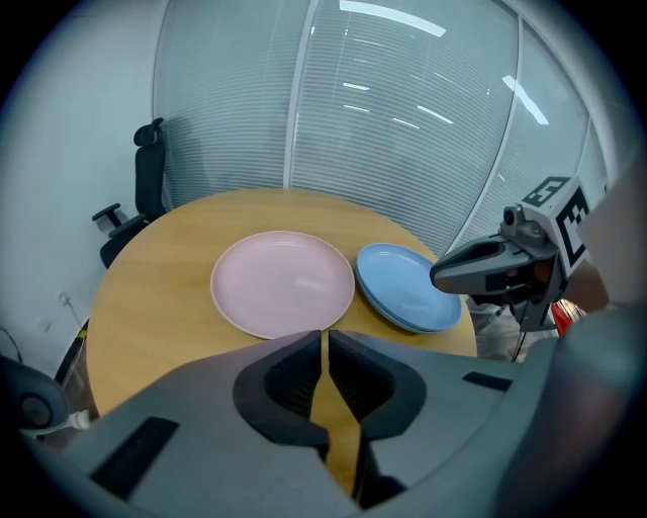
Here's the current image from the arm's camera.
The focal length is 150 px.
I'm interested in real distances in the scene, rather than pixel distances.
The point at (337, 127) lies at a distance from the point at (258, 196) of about 50 cm.
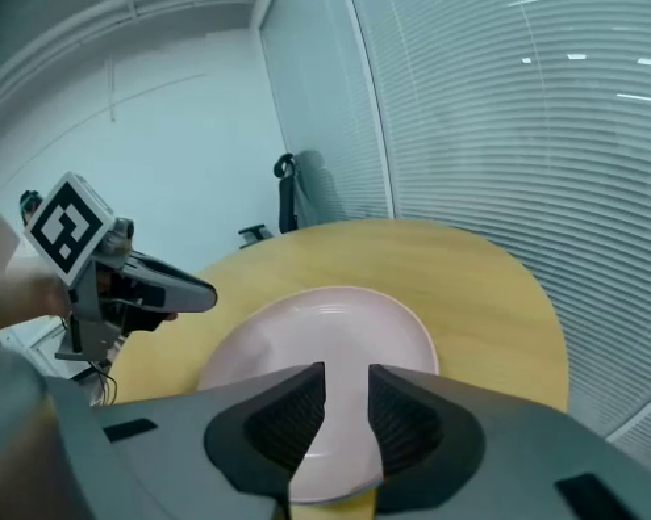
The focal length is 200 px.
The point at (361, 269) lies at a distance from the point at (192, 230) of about 179 cm.
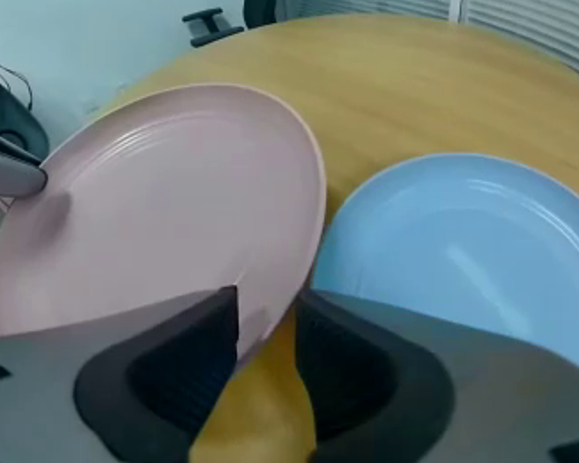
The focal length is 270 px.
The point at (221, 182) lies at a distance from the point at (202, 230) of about 3 cm.
